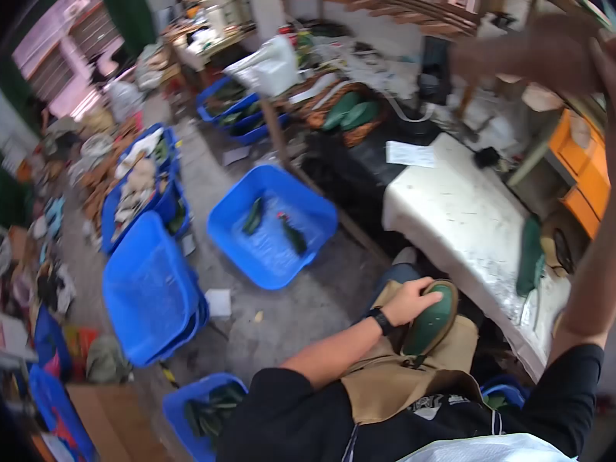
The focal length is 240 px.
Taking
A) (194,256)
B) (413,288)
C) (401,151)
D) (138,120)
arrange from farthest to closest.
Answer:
(138,120) → (194,256) → (401,151) → (413,288)

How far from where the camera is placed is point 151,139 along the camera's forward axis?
1.38 meters

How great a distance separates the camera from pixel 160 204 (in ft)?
3.24

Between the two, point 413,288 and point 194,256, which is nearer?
point 413,288

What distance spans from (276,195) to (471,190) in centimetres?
101.5

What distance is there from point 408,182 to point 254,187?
37.70 inches

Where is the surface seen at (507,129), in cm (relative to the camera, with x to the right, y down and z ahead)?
(61.2, -31.2, 48.5)

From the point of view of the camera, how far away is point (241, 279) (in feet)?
4.04

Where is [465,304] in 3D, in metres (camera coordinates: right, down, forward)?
(0.494, 0.237, 0.602)

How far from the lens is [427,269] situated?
803 millimetres

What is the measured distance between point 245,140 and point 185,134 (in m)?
0.68

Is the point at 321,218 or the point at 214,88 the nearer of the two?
the point at 321,218

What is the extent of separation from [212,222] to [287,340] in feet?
2.53

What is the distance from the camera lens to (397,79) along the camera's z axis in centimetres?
67.0

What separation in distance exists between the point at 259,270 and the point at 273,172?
53.9cm

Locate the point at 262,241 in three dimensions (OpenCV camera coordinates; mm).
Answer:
(-249, 56, 1279)

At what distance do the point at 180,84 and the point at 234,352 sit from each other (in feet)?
7.16

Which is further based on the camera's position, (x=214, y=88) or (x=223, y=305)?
(x=214, y=88)

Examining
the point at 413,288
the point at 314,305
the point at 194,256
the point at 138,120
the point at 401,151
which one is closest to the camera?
the point at 413,288

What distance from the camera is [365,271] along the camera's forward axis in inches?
44.29

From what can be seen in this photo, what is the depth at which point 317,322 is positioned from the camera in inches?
43.99

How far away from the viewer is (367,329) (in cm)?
40.6

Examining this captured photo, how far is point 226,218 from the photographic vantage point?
1.30 meters
